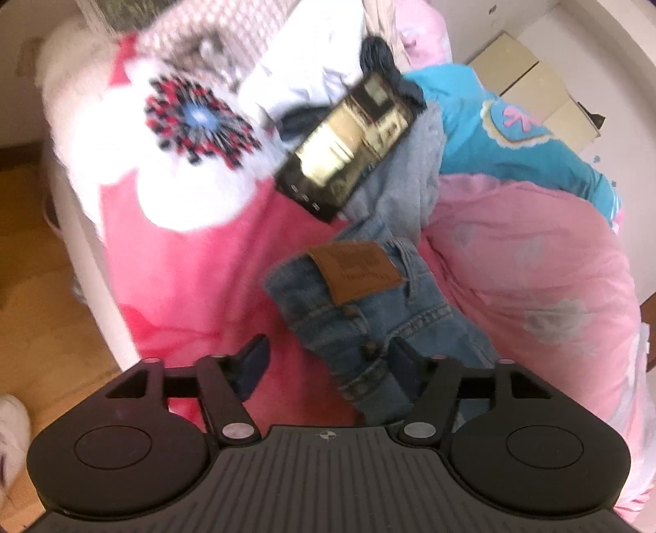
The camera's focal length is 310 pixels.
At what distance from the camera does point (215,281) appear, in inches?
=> 7.1 inches.
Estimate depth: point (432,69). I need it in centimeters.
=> 44.7 centimeters.
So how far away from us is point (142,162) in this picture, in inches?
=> 7.0 inches.
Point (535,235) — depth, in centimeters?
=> 33.4 centimeters.
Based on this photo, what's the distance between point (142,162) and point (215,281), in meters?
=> 0.104 meters.
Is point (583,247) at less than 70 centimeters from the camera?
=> Yep.
